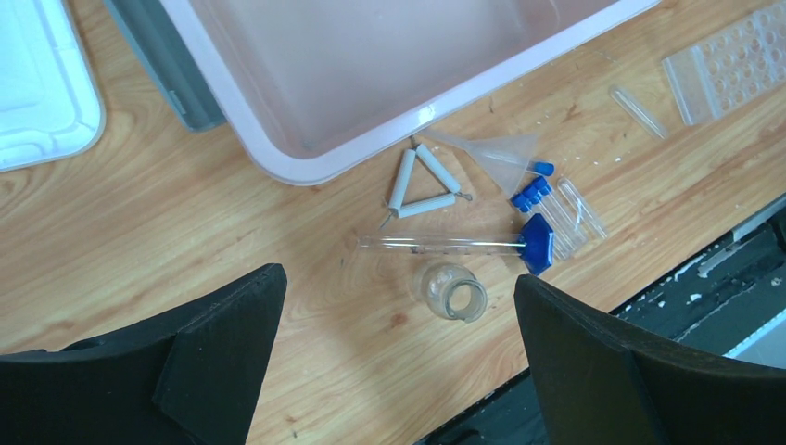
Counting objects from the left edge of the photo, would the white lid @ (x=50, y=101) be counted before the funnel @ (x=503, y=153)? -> yes
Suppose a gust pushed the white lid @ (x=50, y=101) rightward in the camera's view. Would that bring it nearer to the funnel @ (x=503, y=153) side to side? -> yes
